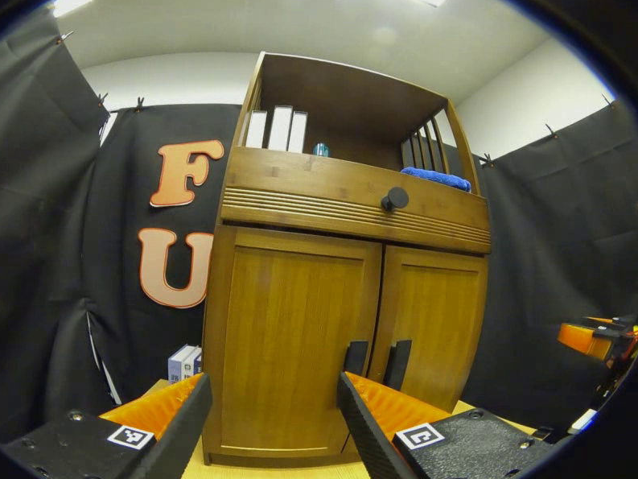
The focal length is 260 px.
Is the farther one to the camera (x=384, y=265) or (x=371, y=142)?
(x=371, y=142)

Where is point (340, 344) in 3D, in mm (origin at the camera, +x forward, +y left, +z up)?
(404, -42, -199)

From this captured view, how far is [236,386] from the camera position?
1.134 ft

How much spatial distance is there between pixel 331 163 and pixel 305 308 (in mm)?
290

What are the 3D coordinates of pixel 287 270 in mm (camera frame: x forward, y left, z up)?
(400, 49, -56)

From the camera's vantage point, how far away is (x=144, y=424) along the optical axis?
61mm

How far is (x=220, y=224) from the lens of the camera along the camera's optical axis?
38.8 centimetres

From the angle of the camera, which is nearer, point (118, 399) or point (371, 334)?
point (371, 334)

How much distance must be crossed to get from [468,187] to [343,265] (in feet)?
1.305

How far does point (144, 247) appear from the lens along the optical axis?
818 millimetres

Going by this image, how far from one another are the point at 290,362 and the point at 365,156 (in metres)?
0.874

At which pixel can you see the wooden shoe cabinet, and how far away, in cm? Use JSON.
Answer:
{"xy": [351, 215], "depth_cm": 43.4}

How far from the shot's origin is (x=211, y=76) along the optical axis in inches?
41.59

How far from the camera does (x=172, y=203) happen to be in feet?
2.836

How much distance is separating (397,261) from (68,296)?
1031mm

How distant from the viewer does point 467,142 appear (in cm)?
58.1

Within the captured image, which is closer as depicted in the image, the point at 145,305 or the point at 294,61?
the point at 294,61

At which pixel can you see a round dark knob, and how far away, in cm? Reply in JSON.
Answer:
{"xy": [395, 198], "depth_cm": 41.9}

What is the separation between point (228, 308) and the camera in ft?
1.194
